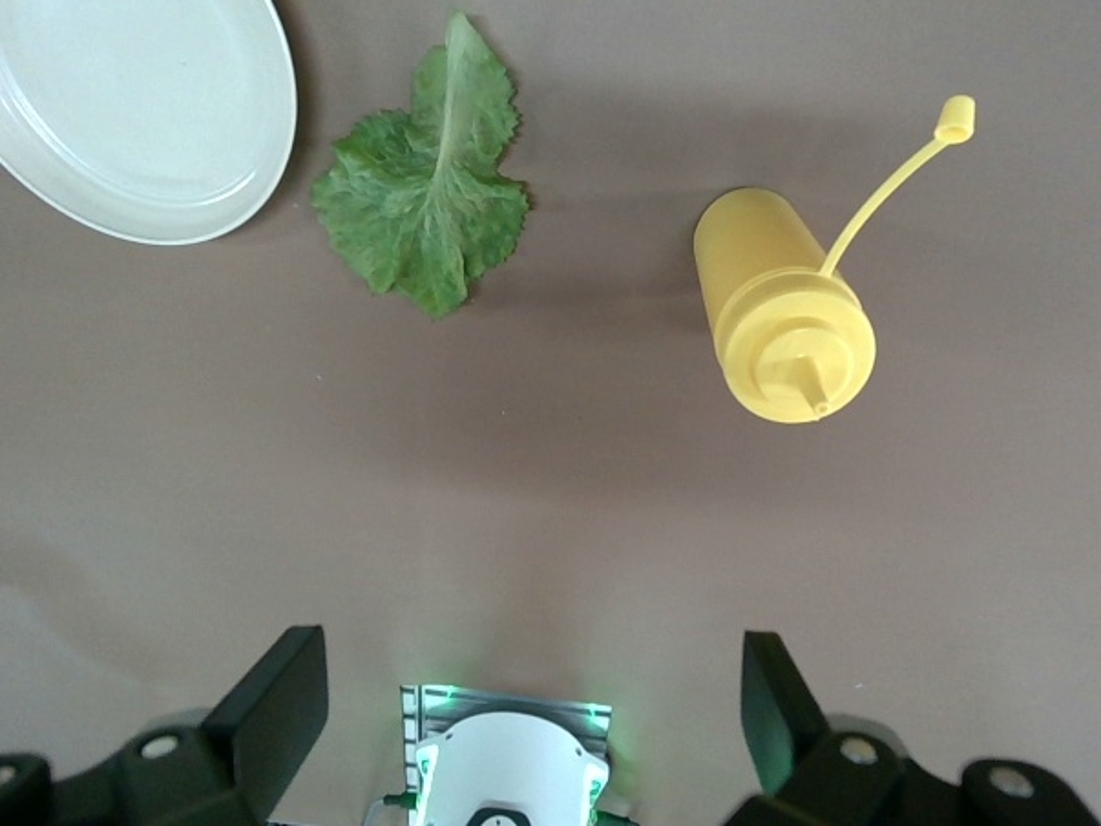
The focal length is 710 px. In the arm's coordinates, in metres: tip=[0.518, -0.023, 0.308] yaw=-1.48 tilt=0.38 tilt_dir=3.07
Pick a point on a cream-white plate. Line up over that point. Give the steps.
Cream-white plate: at (148, 84)
Spot straight below the gripper: (595, 250)
Gap right in the image ≈ -0.256 m
Gap up in the image ≈ 0.099 m
Image right, in the arm's axes = (cos(yaw), sin(yaw)) = (cos(-1.48), sin(-1.48)) = (0.091, -0.996)
Image up, in the arm's axes = (-sin(yaw), cos(yaw)) = (0.996, 0.091)
Move = gap right × image right + gap up × image up = -0.256 × (0.091, -0.996) + 0.099 × (0.996, 0.091) = (0.075, 0.264) m
New position = tip + move = (0.518, -0.023) + (0.075, 0.264) = (0.593, 0.241) m
Distance to move = √(0.075² + 0.264²) = 0.274 m
Lined up already (within 0.02 m)? 0.274 ≥ 0.02, so no
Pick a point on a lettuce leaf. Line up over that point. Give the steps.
Lettuce leaf: at (420, 212)
Spot straight below the gripper: (595, 250)
Gap right in the image ≈ -0.104 m
Gap up in the image ≈ 0.028 m
Image right, in the arm's axes = (cos(yaw), sin(yaw)) = (cos(-1.48), sin(-1.48)) = (0.091, -0.996)
Image up, in the arm's axes = (-sin(yaw), cos(yaw)) = (0.996, 0.091)
Move = gap right × image right + gap up × image up = -0.104 × (0.091, -0.996) + 0.028 × (0.996, 0.091) = (0.018, 0.106) m
New position = tip + move = (0.518, -0.023) + (0.018, 0.106) = (0.536, 0.083) m
Distance to move = √(0.018² + 0.106²) = 0.108 m
Lined up already (within 0.02 m)? 0.108 ≥ 0.02, so no
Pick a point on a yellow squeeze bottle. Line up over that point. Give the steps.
Yellow squeeze bottle: at (789, 324)
Spot straight below the gripper: (595, 250)
Gap right in the image ≈ 0.083 m
Gap up in the image ≈ 0.022 m (measured parallel to the ground, though from here the point appears below the landing spot)
Image right, in the arm's axes = (cos(yaw), sin(yaw)) = (cos(-1.48), sin(-1.48)) = (0.091, -0.996)
Image up, in the arm's axes = (-sin(yaw), cos(yaw)) = (0.996, 0.091)
Move = gap right × image right + gap up × image up = 0.083 × (0.091, -0.996) + 0.022 × (0.996, 0.091) = (0.029, -0.081) m
New position = tip + move = (0.518, -0.023) + (0.029, -0.081) = (0.547, -0.104) m
Distance to move = √(0.029² + (-0.081)²) = 0.086 m
Lined up already (within 0.02 m)? 0.086 ≥ 0.02, so no
